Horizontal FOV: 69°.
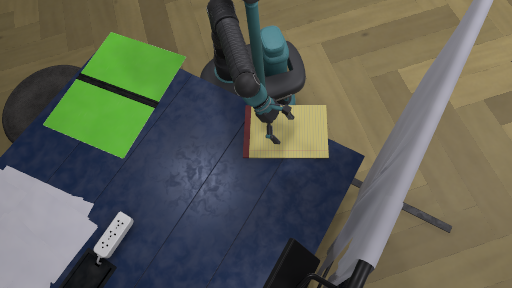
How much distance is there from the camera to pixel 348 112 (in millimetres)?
2209

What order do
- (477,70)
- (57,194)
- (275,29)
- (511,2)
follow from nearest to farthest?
(57,194), (275,29), (477,70), (511,2)

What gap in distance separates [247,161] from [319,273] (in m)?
0.67

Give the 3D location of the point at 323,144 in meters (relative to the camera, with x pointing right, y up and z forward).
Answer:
(0.236, -0.002, 1.310)

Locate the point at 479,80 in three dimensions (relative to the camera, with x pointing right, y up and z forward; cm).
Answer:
(132.9, 37.8, 223.3)

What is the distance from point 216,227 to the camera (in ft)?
4.01

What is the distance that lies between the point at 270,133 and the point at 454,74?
673 mm

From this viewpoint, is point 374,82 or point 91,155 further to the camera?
point 374,82

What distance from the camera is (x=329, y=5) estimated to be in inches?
100.97

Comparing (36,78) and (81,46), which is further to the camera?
(81,46)

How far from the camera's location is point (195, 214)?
1.25m

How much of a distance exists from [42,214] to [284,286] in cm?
95.5

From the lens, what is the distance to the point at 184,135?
54.14 inches

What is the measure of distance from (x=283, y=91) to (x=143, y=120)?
2.494 ft

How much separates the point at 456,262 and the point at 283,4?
6.218 feet

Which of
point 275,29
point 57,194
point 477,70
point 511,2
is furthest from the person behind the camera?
point 511,2

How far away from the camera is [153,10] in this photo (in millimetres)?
2668

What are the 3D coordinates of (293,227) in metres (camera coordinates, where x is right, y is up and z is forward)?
(0.120, -0.268, 1.205)

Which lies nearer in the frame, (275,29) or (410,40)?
(275,29)

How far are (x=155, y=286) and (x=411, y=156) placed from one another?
2.946 feet

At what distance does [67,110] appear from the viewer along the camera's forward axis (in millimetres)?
1458

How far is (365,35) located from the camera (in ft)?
7.99

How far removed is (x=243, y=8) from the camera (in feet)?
8.57
